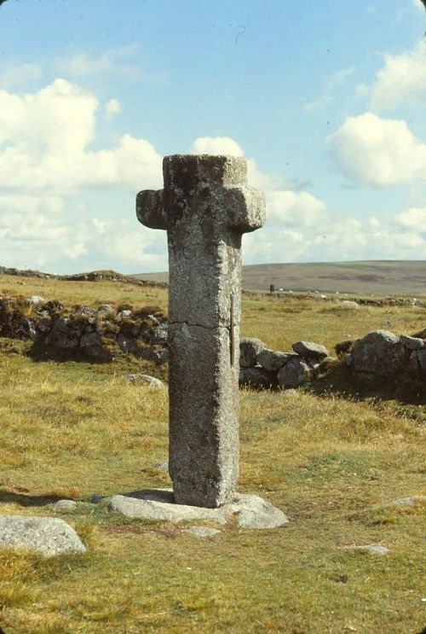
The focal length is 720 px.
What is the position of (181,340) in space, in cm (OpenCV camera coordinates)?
(-50, 36, 1125)

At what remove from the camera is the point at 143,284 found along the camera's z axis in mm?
61000

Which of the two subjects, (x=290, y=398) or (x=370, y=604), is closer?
(x=370, y=604)

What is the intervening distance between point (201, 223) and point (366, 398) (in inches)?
458

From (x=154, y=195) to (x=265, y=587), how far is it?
6302 mm

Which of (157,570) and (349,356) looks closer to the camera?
(157,570)

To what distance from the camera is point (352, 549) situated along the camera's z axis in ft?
30.2

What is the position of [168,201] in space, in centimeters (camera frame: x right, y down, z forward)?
(-71, -181, 1132)

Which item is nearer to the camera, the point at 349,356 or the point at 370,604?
the point at 370,604

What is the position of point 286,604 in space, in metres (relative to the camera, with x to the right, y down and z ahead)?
(0.75, 2.93, 7.33)

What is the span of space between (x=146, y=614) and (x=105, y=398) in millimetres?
13653

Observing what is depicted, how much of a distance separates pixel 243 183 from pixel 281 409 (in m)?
9.62

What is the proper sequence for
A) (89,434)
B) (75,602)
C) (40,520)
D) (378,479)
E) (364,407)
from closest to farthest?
(75,602)
(40,520)
(378,479)
(89,434)
(364,407)

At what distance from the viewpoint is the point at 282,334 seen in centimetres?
2984

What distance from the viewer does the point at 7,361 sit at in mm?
26828

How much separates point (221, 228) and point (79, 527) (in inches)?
189

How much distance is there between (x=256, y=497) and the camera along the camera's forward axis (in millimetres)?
11938

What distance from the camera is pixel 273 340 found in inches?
1107

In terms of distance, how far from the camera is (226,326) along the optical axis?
1114cm

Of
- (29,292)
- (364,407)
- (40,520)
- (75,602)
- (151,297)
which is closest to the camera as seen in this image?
(75,602)

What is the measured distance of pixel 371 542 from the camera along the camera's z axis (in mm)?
9633

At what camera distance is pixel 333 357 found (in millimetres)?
24750

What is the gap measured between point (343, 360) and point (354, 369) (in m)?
0.60
